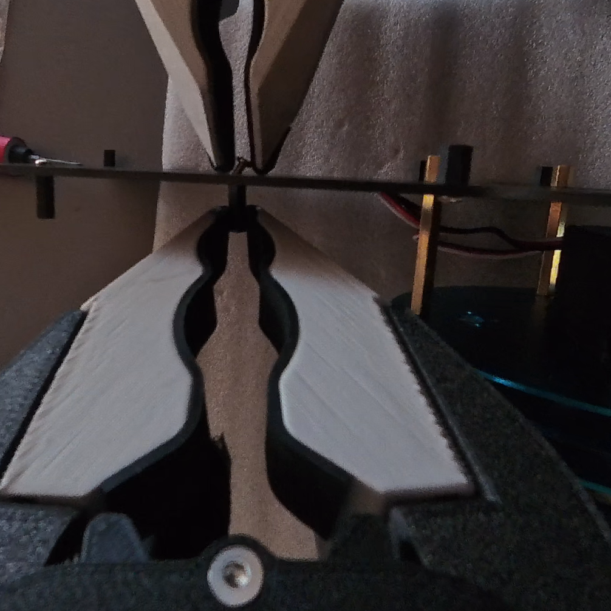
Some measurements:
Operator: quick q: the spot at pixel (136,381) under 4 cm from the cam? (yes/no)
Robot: no
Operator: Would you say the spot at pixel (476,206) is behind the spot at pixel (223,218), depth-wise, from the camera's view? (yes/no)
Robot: yes
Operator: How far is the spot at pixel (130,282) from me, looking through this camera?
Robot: around 9.8 cm
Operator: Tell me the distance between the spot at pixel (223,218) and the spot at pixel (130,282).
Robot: around 3.8 cm
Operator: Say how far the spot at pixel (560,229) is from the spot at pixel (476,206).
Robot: around 3.4 cm
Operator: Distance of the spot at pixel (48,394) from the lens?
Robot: around 7.4 cm
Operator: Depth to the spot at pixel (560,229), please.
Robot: around 20.5 cm
